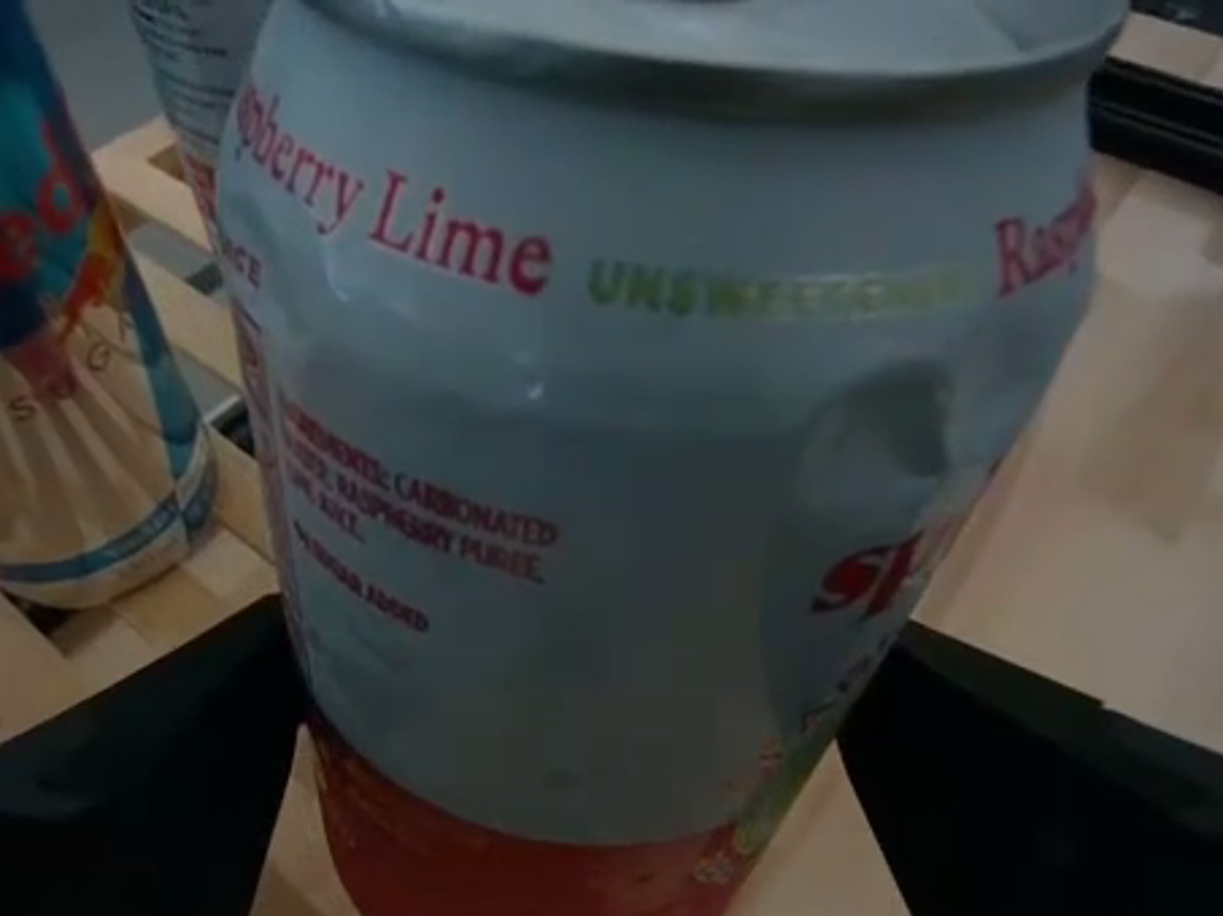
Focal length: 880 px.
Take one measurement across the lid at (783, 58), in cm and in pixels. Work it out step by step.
Actual size ≈ 3.8 cm
Opposite edges: (441, 58), (1100, 58)
Size in pixels = 1100 − 441 = 659 px
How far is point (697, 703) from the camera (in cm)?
6.4
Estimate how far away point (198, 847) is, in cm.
7.4
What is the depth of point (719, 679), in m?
0.063
